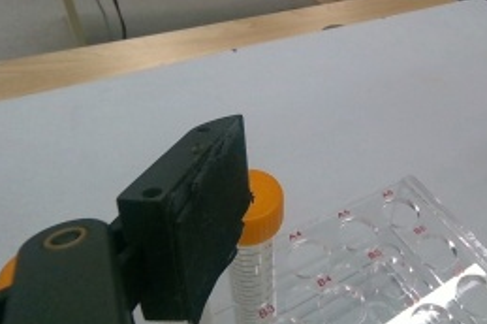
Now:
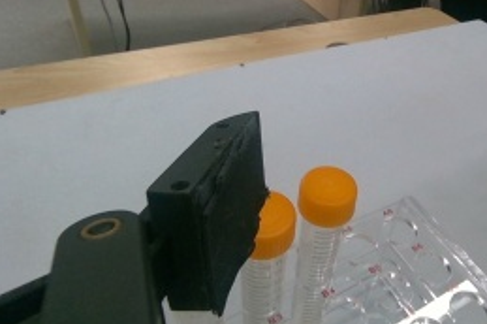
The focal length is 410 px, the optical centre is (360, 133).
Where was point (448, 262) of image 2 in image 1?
[454, 245]
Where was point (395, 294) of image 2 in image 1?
[399, 280]
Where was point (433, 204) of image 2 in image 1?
[437, 186]
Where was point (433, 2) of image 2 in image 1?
out of view
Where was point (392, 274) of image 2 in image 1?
[393, 259]
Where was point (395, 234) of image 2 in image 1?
[396, 217]
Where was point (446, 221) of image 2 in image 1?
[451, 203]
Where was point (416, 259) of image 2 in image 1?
[419, 242]
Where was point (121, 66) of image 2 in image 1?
[110, 56]
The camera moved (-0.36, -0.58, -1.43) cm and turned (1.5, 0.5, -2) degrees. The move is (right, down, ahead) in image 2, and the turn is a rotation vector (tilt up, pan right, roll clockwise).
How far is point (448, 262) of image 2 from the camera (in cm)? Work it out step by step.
Match in image 1: (454, 245)
Lens distortion: small
Corrected for the turn = (454, 245) rotated by (-1.5, -0.5, 2) degrees = (447, 260)
Parallax in y = 260 - 262 = -2 px, too small to triangulate
Depth by eye ≈ 19.0 cm
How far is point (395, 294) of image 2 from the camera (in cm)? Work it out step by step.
Match in image 1: (399, 280)
Lens distortion: small
Corrected for the turn = (399, 280) rotated by (-1.5, -0.5, 2) degrees = (390, 293)
Parallax in x = 390 - 395 = -5 px, too small to triangulate
Depth by eye ≈ 17.4 cm
